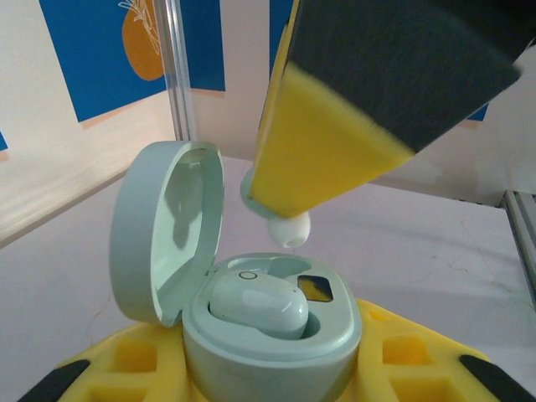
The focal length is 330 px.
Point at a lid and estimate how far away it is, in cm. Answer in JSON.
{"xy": [167, 226], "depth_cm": 8.3}
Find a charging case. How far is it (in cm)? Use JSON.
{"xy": [276, 343], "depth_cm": 5.9}
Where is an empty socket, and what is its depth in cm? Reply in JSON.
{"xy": [285, 266], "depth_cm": 9.9}
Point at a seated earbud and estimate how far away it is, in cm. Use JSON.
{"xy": [255, 306], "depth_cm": 6.5}
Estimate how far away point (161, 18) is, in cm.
70.6
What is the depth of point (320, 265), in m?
0.097
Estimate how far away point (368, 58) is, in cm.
7.1
